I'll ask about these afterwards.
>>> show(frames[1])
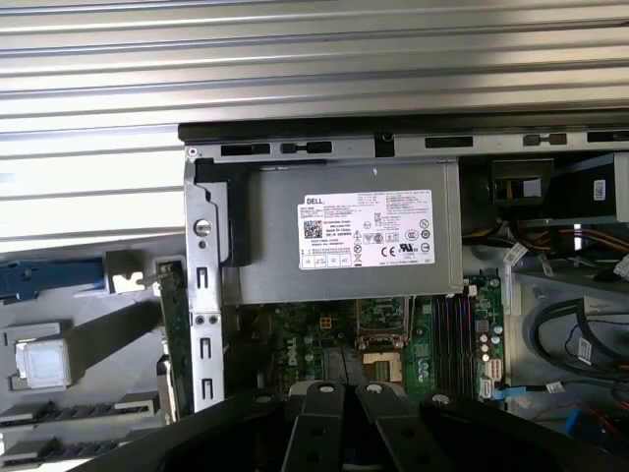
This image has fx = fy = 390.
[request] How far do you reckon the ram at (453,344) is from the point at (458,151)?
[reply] 216 millimetres
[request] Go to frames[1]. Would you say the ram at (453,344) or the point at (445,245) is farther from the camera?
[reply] the ram at (453,344)
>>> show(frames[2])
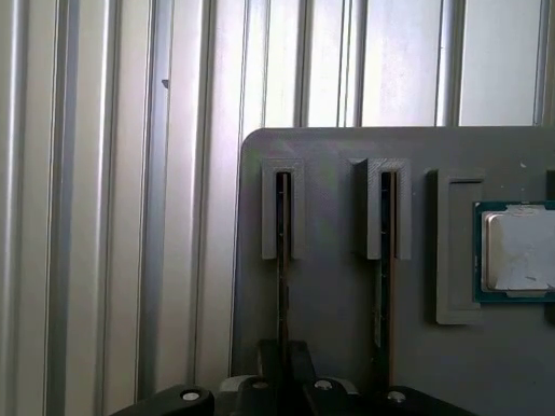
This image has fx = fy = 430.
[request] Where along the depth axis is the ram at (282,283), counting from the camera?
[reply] 163 millimetres
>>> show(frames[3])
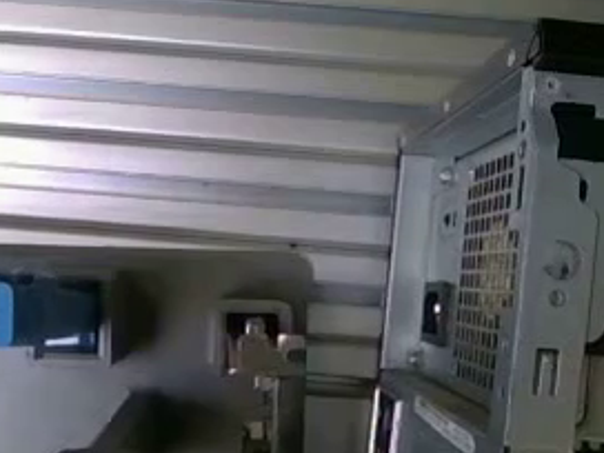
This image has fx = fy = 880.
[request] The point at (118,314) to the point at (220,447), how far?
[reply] 74 millimetres
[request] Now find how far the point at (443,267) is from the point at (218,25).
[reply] 142 millimetres
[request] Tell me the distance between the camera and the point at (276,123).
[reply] 383 millimetres
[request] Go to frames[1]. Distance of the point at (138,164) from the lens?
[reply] 378 millimetres
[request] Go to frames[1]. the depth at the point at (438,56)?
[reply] 378 millimetres
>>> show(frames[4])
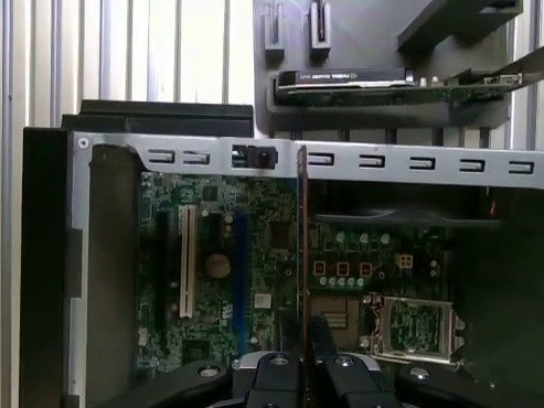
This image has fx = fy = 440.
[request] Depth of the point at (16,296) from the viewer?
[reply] 360 millimetres
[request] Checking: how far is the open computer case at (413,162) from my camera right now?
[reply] 188 millimetres
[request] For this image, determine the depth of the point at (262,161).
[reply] 188 millimetres
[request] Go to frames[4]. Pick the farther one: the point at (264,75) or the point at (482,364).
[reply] the point at (264,75)
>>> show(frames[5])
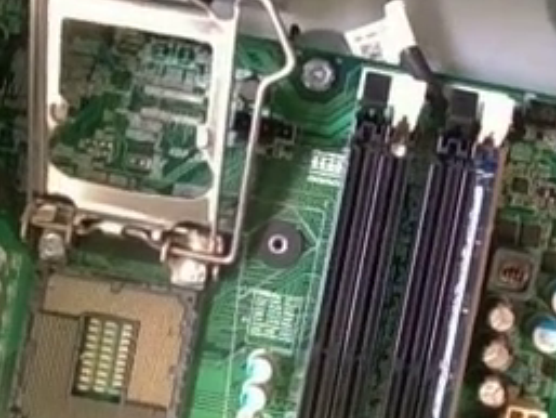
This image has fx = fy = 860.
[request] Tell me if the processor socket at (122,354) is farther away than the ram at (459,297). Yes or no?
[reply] yes
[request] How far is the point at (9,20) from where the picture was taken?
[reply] 221 millimetres
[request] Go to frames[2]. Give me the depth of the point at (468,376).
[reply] 169 millimetres
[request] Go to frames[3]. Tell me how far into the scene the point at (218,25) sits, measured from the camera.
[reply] 384 millimetres
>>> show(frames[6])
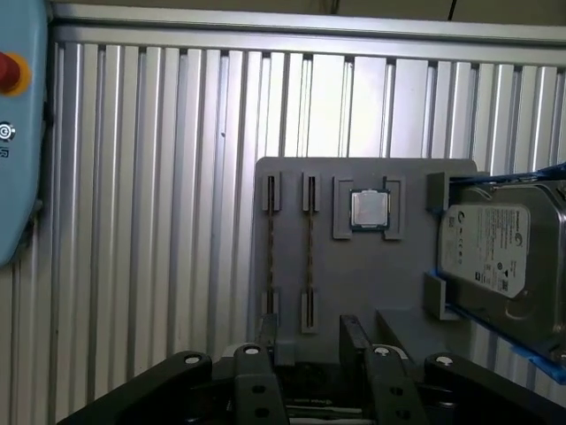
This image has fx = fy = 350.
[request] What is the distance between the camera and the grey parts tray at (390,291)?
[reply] 330 millimetres
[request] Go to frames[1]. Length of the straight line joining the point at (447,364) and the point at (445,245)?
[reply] 187 millimetres
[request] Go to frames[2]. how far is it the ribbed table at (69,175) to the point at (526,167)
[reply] 184 millimetres
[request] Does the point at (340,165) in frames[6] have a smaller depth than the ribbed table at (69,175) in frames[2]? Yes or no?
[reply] no
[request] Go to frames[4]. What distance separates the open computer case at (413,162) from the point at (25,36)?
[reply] 329 millimetres
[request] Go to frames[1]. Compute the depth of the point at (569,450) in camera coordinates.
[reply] 78 millimetres
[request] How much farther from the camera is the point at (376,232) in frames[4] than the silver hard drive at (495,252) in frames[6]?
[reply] 115 millimetres
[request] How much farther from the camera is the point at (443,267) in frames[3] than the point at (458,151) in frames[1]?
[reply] 127 millimetres
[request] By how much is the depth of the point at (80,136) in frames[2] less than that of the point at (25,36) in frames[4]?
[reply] 173 millimetres
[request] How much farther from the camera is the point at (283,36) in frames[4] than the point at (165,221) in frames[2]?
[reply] 168 millimetres
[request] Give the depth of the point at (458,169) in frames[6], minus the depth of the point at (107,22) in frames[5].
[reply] 127 millimetres
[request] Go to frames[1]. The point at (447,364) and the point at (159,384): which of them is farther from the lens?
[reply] the point at (447,364)
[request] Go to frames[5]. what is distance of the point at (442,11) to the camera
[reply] 220 millimetres
